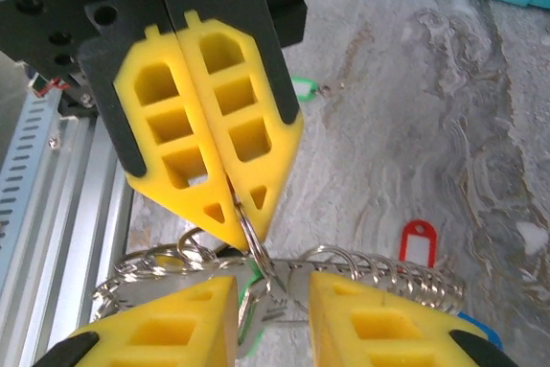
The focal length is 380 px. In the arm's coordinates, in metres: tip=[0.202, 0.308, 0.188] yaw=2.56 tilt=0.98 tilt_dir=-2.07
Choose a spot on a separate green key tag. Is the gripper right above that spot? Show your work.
Separate green key tag: at (308, 88)
Where the gripper would land: (308, 340)
Error right in the image ≈ 0.014 m
Error up in the image ≈ 0.199 m
Image right, in the arm's axes = (cos(yaw), sin(yaw)) = (cos(2.56), sin(2.56)) = (-0.836, 0.549)
Image up, in the arm's axes = (-sin(yaw), cos(yaw)) = (-0.549, -0.836)
Move = error right · image right + error up · image up = 0.014 · (-0.836, 0.549) + 0.199 · (-0.549, -0.836) = (-0.121, -0.159) m
Goal = tip + move = (0.202, 0.308) + (-0.121, -0.159) = (0.081, 0.149) m
Length of the move = √((-0.121)² + (-0.159)²) = 0.200 m
Lined up (within 0.02 m)? 0.200 ≥ 0.02, so no
